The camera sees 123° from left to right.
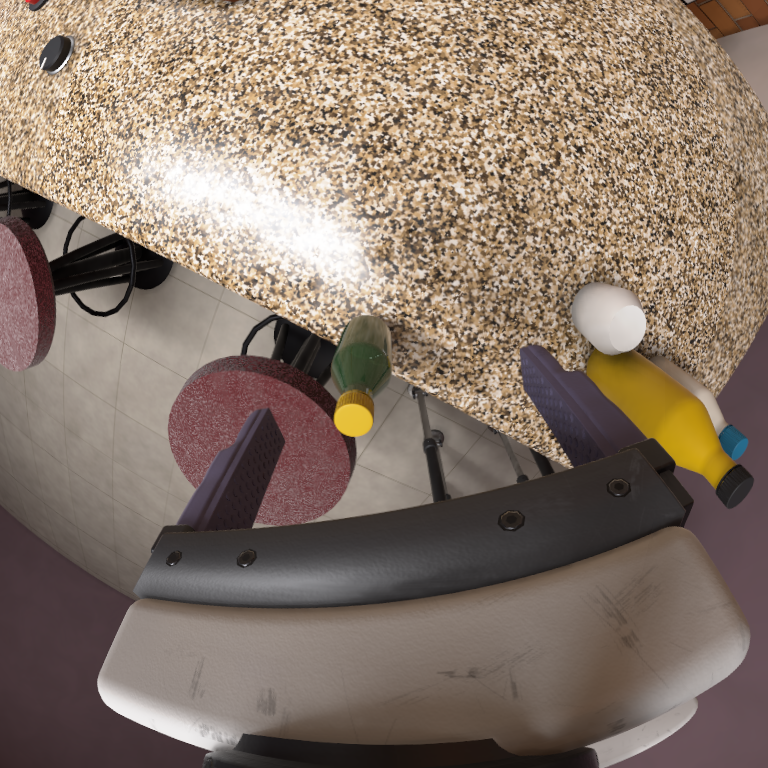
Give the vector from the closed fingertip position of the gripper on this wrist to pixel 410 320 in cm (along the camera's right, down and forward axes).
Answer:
(2.9, -8.7, 30.0)

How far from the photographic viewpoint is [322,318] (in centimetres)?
45.2

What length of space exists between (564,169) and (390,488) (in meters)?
1.704

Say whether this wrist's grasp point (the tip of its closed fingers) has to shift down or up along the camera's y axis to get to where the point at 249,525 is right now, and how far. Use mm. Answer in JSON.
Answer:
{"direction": "down", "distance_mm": 44}

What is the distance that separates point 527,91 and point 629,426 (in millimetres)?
450

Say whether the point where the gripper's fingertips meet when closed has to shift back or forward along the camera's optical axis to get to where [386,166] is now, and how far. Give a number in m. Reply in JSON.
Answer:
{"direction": "forward", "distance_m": 0.213}

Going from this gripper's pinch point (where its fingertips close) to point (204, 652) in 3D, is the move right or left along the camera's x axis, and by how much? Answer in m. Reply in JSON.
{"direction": "left", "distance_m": 0.034}

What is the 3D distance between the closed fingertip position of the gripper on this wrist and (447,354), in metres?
0.334

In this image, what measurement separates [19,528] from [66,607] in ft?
3.758

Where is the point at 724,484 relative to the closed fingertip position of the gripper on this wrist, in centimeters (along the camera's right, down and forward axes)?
(31.5, 8.8, 6.6)

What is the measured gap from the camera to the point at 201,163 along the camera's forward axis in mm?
355

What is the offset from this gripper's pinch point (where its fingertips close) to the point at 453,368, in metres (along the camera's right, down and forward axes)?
(0.090, -0.027, 0.330)

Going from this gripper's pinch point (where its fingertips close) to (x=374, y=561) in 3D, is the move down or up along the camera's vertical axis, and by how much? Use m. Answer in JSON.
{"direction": "down", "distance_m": 0.024}

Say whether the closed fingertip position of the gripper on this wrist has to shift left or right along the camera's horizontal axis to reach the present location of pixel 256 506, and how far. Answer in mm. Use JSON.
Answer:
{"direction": "left", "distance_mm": 52}

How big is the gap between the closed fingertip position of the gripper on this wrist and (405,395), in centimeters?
143.4

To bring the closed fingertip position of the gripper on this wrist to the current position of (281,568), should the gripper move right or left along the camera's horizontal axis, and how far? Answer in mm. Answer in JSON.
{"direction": "left", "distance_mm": 24}

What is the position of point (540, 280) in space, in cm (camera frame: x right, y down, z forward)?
(20.4, -13.5, 42.4)

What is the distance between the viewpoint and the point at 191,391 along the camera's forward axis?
0.674 meters

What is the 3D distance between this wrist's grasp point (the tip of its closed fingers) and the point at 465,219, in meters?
0.329

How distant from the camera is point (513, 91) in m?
0.313
